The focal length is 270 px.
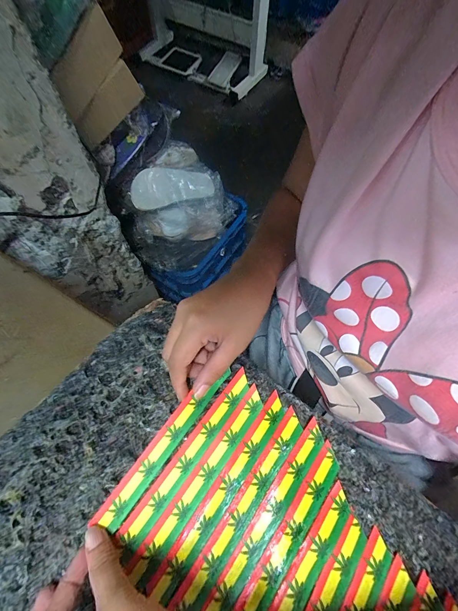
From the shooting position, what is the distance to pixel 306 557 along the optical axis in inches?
8.04

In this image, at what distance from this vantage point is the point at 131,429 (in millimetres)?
244

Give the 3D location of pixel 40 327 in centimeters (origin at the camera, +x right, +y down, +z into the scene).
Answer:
(-20.8, 2.5, 29.9)

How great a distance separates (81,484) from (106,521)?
0.037 m

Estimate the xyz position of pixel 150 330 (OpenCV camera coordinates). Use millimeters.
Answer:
(-83, 26, 285)

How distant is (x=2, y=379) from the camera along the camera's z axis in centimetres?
27.6

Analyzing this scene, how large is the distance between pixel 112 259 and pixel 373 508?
2.019 ft

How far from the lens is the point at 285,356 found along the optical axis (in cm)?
41.0

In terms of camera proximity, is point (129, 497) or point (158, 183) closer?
point (129, 497)

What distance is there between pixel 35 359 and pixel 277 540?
281 mm

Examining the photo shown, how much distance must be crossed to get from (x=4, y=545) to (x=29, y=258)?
415 millimetres

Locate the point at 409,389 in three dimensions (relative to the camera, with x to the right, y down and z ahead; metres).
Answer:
(0.138, 0.064, 0.208)

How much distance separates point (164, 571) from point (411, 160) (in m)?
0.333

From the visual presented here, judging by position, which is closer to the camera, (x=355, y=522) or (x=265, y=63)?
(x=355, y=522)

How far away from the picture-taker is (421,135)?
6.36 inches

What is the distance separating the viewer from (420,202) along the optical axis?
170 mm

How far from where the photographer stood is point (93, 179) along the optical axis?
476 millimetres

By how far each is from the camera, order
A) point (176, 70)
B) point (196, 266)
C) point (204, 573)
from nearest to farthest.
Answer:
point (204, 573) < point (196, 266) < point (176, 70)

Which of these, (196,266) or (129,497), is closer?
(129,497)

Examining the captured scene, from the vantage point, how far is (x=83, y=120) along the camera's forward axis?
0.513 meters

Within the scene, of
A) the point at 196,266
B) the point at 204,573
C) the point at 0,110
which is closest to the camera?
the point at 204,573

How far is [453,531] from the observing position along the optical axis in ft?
0.705

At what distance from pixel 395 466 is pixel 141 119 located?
0.816 m
